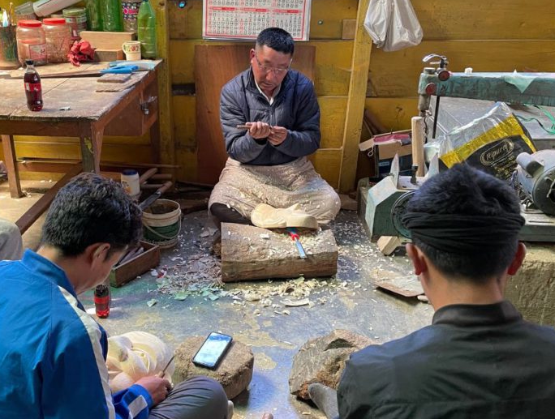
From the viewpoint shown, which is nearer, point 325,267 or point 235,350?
point 235,350

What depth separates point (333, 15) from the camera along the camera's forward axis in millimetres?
4157

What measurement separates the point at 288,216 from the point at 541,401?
2.52 metres

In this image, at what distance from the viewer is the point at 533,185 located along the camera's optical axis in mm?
2258

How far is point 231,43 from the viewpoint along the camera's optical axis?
4.17 m

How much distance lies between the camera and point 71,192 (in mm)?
1484

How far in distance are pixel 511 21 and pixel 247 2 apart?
1.86 m

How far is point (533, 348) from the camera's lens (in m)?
1.15

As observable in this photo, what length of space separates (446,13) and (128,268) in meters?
2.83

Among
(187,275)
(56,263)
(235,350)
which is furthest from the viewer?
(187,275)

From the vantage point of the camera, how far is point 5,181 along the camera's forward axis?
182 inches

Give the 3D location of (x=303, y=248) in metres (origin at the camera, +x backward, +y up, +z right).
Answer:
(-3.38, -0.23, 0.15)

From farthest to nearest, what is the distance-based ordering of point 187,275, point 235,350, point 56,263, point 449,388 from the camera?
point 187,275 > point 235,350 > point 56,263 > point 449,388

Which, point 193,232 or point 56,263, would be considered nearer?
point 56,263

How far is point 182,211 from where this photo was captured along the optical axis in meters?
4.21

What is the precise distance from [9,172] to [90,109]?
1.81 metres

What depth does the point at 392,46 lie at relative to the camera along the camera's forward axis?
4046mm

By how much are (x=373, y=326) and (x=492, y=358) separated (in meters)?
1.91

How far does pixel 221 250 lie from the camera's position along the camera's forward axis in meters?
3.41

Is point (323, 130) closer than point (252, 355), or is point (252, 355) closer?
point (252, 355)

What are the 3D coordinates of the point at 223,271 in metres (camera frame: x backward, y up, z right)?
(-3.27, -0.36, -0.32)

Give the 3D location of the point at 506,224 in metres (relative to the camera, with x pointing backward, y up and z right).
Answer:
(-1.22, -0.03, 0.47)

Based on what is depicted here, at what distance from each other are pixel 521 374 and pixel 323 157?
348cm
